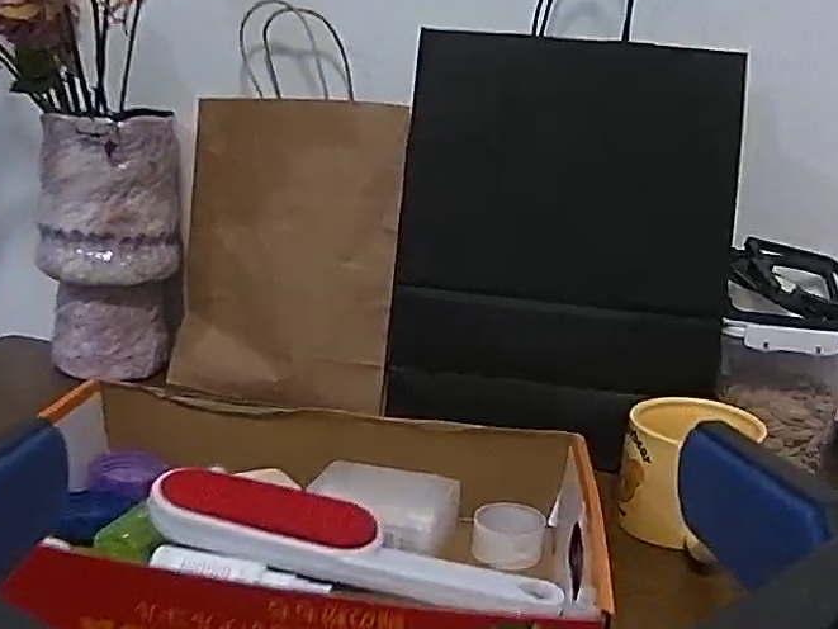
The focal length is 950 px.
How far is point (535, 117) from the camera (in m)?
0.694
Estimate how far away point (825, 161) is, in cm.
73.6
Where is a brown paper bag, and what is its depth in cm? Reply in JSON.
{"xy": [293, 255], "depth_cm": 79.5}
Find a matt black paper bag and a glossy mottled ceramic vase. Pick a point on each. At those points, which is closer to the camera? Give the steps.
Matt black paper bag: at (566, 230), depth ≈ 69.2 cm
Glossy mottled ceramic vase: at (109, 242), depth ≈ 79.0 cm
Compare the depths: 69.2 < 79.0
Answer: matt black paper bag
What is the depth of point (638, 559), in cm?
55.0
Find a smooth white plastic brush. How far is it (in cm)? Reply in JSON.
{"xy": [325, 528], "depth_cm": 49.3}
